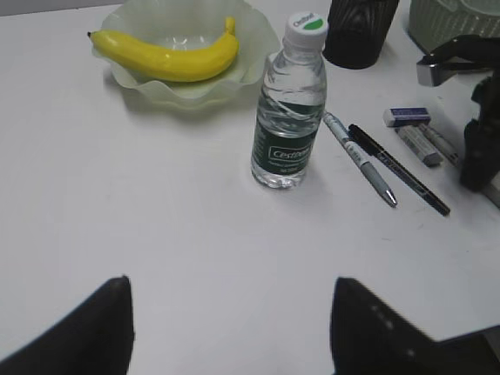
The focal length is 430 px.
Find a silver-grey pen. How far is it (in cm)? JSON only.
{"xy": [332, 122], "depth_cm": 49.6}
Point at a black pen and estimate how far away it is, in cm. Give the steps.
Location: (373, 148)
Endpoints: (349, 127), (448, 213)
Size in the image = √((448 - 349)² + (213 - 127)²) = 131 px
Physical size ≈ 13.7 cm
Depth = focal length × physical size / size in the image = 430 × 13.7 / 131 = 45.0 cm
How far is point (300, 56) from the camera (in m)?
0.330
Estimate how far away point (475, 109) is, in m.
0.522
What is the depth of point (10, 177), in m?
0.439
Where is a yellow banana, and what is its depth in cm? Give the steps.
Location: (156, 61)
Endpoints: (111, 59), (238, 46)
Size in the image = √((238 - 111)² + (59 - 46)²) = 128 px
Physical size ≈ 15.6 cm
Depth = focal length × physical size / size in the image = 430 × 15.6 / 128 = 52.4 cm
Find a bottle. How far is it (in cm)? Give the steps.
Location: (292, 102)
Endpoints: (260, 92), (323, 107)
Size in the image = √((323 - 260)² + (107 - 92)²) = 65 px
Physical size ≈ 5.5 cm
Depth = focal length × physical size / size in the image = 430 × 5.5 / 65 = 36.4 cm
